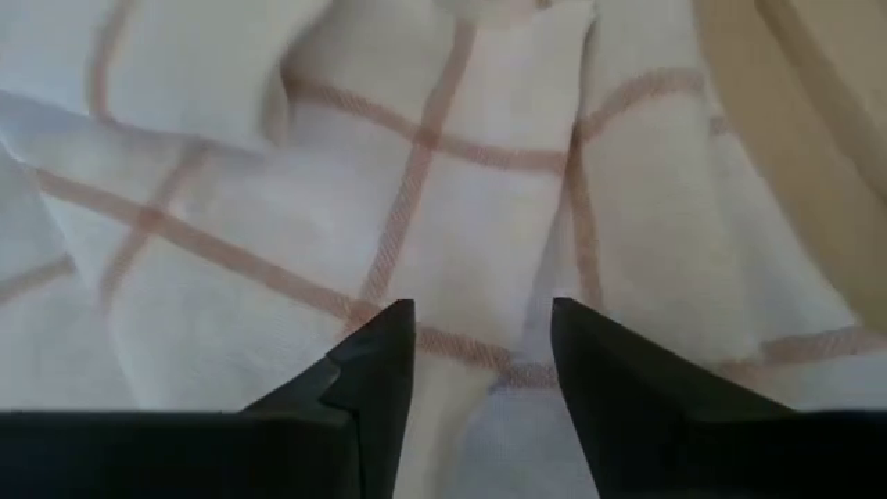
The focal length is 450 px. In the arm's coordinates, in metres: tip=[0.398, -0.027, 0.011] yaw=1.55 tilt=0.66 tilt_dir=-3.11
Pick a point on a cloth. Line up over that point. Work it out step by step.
Cloth: pixel (509, 168)
Spot straight below the gripper: (484, 332)
Gap right in the image ≈ 0.008 m
Gap up in the image ≈ 0.047 m
Image right, in the arm's axes = (cos(yaw), sin(yaw)) = (cos(1.55), sin(1.55)) = (0.021, 1.000)
Image up, in the arm's axes = (-sin(yaw), cos(yaw)) = (-1.000, 0.021)
Move = gap right * image right + gap up * image up = 0.008 * (0.021, 1.000) + 0.047 * (-1.000, 0.021) = (-0.047, 0.009) m
New position = tip + move = (0.398, -0.027) + (-0.047, 0.009) = (0.351, -0.018) m
Length of the move = sqrt((-0.047)^2 + 0.009^2) = 0.048 m
Lined up before the move (within 0.02 m)? 0.048 >= 0.02, so no
